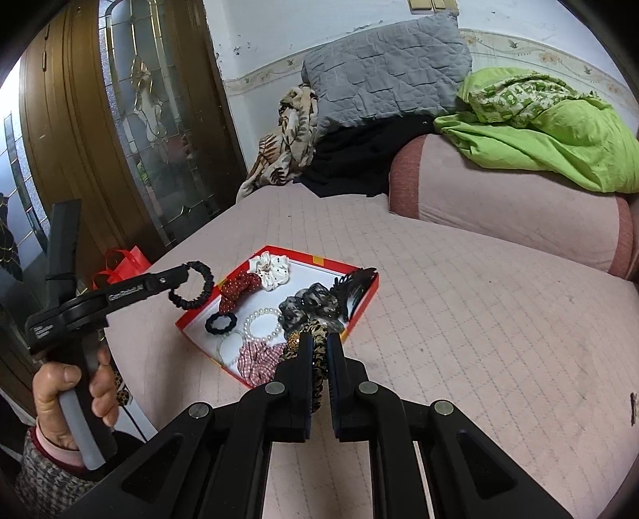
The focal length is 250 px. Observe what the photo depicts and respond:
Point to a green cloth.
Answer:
(559, 132)

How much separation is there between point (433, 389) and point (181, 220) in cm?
116.6

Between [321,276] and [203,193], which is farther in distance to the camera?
[203,193]

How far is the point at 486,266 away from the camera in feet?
1.32

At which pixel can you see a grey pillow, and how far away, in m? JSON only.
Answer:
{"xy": [383, 76], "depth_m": 0.534}

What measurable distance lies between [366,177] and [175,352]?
0.68 m

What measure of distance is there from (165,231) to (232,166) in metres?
0.49

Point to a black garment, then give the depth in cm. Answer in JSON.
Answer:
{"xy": [359, 163], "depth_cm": 67.3}

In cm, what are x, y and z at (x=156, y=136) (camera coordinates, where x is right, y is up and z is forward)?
(-69.5, 60.6, 77.7)

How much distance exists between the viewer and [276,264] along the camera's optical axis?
461mm

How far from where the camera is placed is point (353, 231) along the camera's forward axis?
22.69 inches

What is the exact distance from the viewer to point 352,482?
0.19 m

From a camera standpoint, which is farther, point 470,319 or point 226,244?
point 226,244

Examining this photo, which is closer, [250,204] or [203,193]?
[250,204]

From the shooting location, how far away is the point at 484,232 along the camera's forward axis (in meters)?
0.51

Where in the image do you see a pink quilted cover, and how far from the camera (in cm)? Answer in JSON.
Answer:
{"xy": [459, 319], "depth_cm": 33.2}

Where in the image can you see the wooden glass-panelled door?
[132, 119]

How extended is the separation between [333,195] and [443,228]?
0.34 metres

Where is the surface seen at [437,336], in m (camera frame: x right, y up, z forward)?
(0.178, -0.089, 0.319)

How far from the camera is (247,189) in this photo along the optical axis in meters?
0.92

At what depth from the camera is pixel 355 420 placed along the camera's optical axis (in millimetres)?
63

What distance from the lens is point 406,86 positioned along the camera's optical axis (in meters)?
0.52

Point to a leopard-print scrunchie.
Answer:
(317, 361)
